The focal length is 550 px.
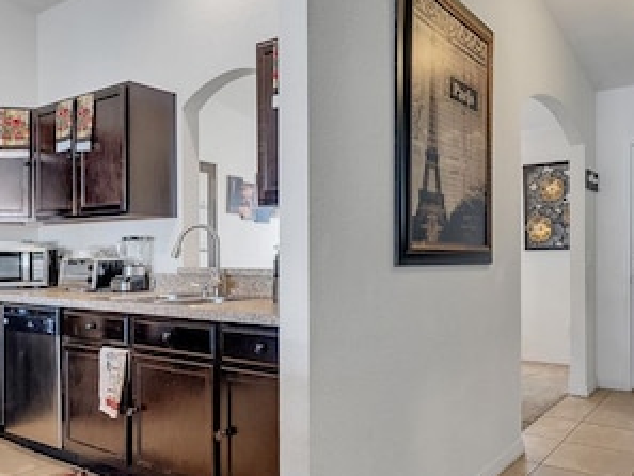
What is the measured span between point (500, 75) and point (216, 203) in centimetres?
349

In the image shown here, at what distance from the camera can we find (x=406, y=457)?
6.70 ft

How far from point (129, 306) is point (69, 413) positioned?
800 millimetres

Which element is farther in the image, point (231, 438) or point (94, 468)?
point (94, 468)

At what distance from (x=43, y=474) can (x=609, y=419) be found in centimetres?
343

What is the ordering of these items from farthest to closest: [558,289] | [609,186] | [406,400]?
1. [558,289]
2. [609,186]
3. [406,400]

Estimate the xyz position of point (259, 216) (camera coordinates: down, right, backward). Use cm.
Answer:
(-22, -56, -604)

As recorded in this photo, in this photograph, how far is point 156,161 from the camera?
363cm

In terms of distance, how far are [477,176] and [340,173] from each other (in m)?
0.97

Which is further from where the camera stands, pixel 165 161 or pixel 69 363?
pixel 165 161

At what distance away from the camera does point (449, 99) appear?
2.26 meters

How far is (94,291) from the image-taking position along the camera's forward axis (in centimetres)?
365

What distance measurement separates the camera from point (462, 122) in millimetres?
2358

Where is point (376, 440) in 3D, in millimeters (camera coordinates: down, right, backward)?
(712, 224, -1897)

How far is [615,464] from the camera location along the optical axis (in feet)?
8.97

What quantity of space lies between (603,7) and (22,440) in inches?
172

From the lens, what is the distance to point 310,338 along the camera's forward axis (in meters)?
1.65

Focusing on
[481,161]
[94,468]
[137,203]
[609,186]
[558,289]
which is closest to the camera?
[481,161]

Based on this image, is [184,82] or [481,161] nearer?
[481,161]

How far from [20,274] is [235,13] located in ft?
7.54

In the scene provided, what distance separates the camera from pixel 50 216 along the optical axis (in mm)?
4107

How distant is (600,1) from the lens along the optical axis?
314 cm

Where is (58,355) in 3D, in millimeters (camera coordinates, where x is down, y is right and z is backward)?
(635, -1348, -3166)
